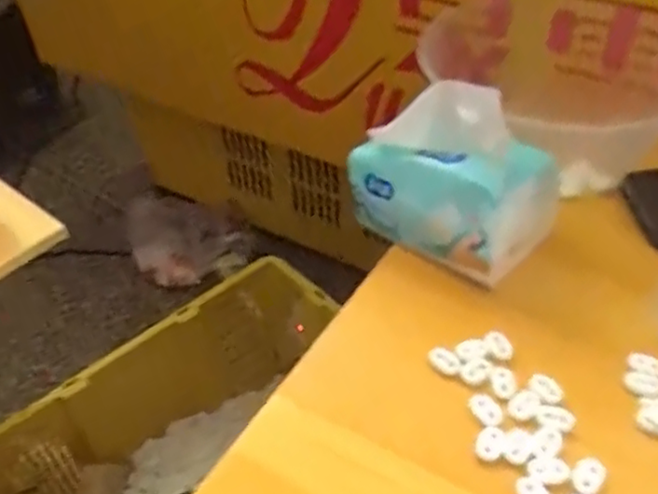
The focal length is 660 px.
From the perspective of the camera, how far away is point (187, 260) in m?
1.25

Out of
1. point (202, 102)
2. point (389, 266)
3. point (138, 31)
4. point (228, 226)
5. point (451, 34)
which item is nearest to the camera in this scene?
point (389, 266)

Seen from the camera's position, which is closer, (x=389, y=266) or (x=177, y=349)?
(x=389, y=266)

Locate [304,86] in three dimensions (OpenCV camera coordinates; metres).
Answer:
(-0.035, -0.230, 0.951)

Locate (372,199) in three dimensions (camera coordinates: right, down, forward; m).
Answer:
(0.035, -0.038, 0.530)

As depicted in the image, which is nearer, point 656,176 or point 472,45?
point 656,176

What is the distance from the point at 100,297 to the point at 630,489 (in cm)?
106.0

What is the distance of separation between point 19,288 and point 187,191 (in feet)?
1.10

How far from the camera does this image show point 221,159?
1.13 metres

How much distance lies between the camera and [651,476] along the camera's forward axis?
1.272ft

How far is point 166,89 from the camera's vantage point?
0.98 m

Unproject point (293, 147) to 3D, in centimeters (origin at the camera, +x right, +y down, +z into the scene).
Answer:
(-5.8, -16.0, 107.3)

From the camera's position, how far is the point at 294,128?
40.83 inches

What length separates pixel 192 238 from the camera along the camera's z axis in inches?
48.75

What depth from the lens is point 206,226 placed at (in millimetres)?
1223

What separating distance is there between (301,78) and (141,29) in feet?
0.77

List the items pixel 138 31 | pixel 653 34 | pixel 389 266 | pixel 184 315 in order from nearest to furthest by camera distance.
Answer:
pixel 389 266 → pixel 653 34 → pixel 138 31 → pixel 184 315

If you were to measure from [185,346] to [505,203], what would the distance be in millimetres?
549

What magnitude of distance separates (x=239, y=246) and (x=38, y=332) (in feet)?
1.29

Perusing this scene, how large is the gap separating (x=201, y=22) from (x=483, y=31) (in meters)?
0.35

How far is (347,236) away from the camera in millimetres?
1245

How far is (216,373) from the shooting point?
36.69 inches

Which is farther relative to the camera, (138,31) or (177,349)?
(177,349)
